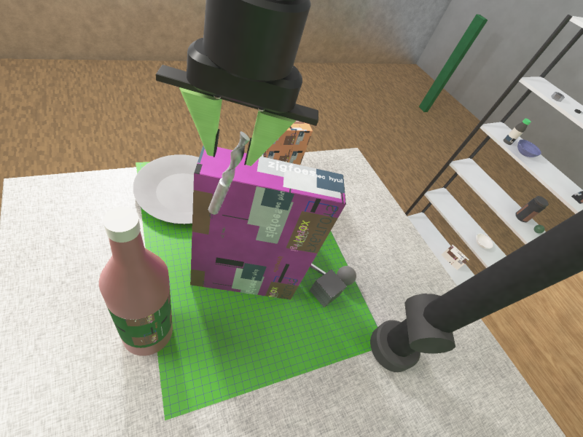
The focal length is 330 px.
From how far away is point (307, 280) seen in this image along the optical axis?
667 mm

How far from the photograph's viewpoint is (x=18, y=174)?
5.497ft

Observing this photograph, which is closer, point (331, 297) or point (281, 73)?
point (281, 73)

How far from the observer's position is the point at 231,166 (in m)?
0.31

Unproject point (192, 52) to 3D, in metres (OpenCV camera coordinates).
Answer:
(-0.069, -0.115, 0.227)

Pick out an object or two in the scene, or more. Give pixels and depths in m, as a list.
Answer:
- plate (167, 188): 0.717 m
- box (261, 223): 0.452 m
- bottle (135, 286): 0.359 m

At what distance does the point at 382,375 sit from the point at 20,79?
270.7 centimetres

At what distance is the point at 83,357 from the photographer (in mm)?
490

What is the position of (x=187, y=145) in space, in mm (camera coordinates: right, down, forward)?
(-670, -473, 2114)

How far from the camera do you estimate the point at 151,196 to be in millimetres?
688

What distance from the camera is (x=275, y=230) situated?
1.516 feet

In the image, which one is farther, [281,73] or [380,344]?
[380,344]

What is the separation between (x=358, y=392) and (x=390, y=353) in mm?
86

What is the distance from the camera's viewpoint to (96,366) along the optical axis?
19.15 inches

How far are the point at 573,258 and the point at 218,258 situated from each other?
1.467 ft

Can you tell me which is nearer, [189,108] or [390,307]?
[189,108]

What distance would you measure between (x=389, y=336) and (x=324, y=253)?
0.712 ft

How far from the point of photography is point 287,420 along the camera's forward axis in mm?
505
